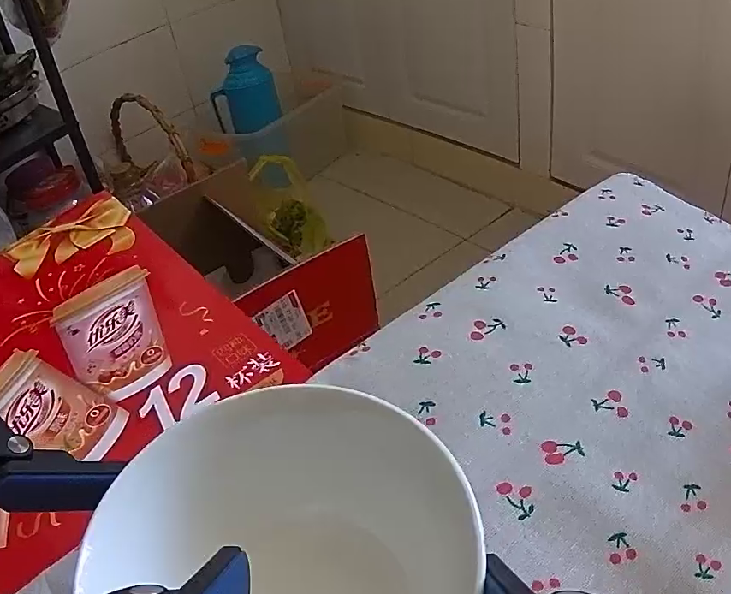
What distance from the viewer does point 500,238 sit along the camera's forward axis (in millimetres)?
1320

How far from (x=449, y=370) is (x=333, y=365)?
54 millimetres

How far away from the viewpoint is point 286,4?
1599 mm

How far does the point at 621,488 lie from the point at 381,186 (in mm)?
1357

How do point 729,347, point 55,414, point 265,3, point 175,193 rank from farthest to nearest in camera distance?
1. point 265,3
2. point 175,193
3. point 55,414
4. point 729,347

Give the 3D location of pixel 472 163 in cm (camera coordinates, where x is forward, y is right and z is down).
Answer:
(142.1, 24.1, -30.7)

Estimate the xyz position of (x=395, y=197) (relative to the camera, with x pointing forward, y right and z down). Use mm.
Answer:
(1488, 68, -235)

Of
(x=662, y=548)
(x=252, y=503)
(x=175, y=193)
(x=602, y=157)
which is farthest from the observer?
(x=602, y=157)

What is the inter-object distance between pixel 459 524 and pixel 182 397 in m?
0.222

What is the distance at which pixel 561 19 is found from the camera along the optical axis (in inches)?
41.11

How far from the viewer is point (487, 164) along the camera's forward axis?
1387mm

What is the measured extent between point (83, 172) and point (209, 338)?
1.002 meters

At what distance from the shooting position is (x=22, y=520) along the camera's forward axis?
0.274 meters

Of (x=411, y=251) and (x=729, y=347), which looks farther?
(x=411, y=251)

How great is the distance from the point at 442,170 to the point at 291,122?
0.375 m

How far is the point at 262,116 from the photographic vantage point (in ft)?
4.820

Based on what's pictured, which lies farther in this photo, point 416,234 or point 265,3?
point 265,3

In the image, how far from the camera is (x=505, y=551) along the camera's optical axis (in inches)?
8.27

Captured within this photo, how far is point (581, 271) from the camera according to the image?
0.325m

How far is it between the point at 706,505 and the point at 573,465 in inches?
2.25

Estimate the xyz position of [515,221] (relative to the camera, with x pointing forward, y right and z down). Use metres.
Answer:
(1.356, 0.322, -0.170)

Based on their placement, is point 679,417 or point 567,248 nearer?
point 679,417

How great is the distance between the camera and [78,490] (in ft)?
0.523
